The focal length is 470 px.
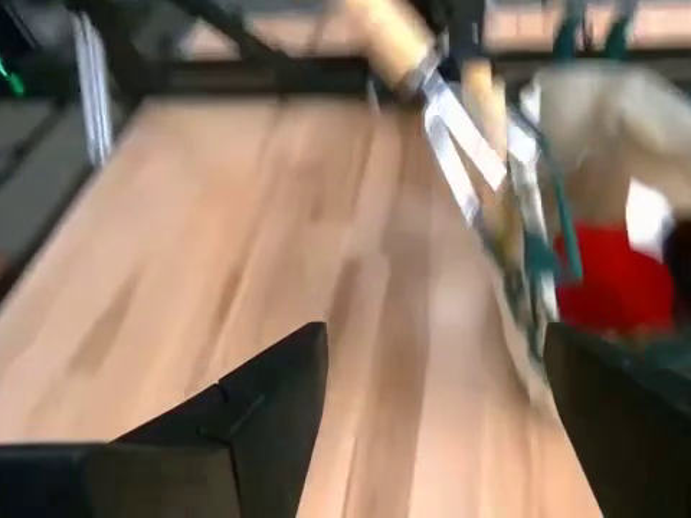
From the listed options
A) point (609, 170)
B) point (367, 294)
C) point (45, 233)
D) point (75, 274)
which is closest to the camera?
point (609, 170)

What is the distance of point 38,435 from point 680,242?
47.0 centimetres

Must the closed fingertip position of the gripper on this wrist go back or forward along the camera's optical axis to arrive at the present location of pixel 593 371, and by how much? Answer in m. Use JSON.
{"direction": "back", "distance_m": 0.027}

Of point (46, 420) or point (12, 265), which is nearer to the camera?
point (46, 420)

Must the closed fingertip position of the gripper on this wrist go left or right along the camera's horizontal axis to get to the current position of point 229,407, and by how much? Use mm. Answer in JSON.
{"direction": "left", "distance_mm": 40}

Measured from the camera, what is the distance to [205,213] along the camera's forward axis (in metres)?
0.493

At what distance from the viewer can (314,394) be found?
0.095m

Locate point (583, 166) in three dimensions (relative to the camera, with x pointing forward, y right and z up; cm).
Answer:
(33.2, 17.9, 7.0)

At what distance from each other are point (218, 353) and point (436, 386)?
0.181 metres

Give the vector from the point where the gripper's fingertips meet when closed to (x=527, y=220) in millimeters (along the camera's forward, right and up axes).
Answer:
(130, 73, 39)

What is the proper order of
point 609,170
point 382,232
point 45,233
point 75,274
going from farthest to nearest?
point 45,233
point 75,274
point 382,232
point 609,170

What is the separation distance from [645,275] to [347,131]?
0.352 meters

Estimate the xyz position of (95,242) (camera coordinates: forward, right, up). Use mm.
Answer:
(501, -249, 17)

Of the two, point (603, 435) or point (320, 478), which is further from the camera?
point (320, 478)

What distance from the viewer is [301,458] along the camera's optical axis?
88 mm

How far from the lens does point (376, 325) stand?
0.376 meters

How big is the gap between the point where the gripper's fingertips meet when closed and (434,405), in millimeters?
242

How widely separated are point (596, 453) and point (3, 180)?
2.264 feet

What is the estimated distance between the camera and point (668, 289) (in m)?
0.233

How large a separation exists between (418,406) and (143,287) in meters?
0.278

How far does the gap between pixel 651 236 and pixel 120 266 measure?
450 mm

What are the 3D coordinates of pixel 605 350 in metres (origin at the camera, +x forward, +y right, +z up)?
(0.082, 0.049, -0.017)

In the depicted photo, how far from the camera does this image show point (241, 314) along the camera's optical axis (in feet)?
1.354

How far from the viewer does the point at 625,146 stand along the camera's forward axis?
11.57 inches

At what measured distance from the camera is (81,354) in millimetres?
426

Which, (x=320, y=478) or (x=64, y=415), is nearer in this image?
(x=320, y=478)

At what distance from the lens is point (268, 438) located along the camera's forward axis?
0.233ft
